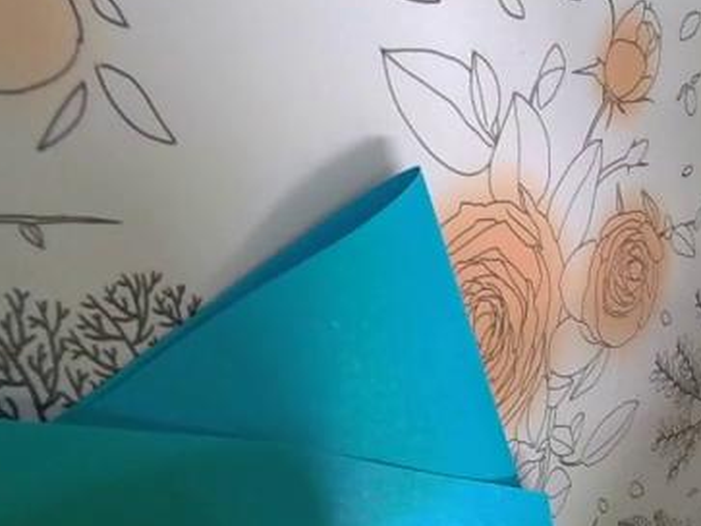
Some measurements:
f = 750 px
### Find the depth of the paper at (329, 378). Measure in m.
0.095 m or so.

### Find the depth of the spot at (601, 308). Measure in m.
0.140 m or so.

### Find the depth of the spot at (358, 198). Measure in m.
0.097 m or so.

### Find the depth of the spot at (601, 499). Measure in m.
0.150 m or so.

